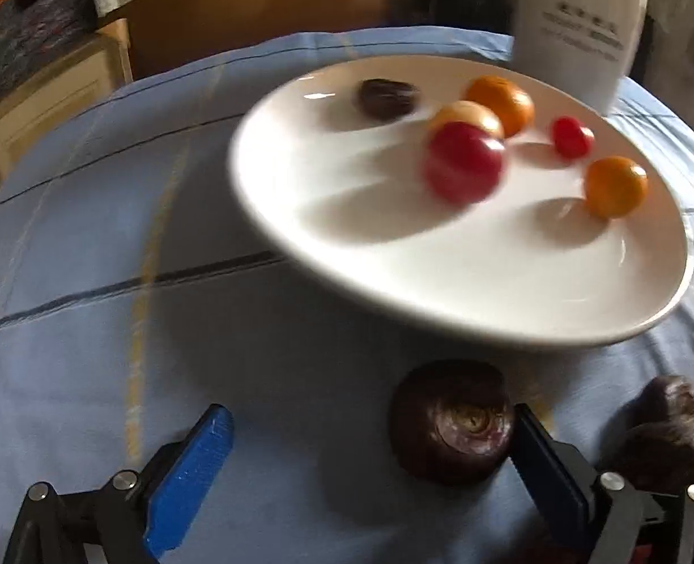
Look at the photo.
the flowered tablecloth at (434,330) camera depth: flowered tablecloth not found
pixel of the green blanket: not in this picture
dark purple-brown fruit (x, y): (451,423)
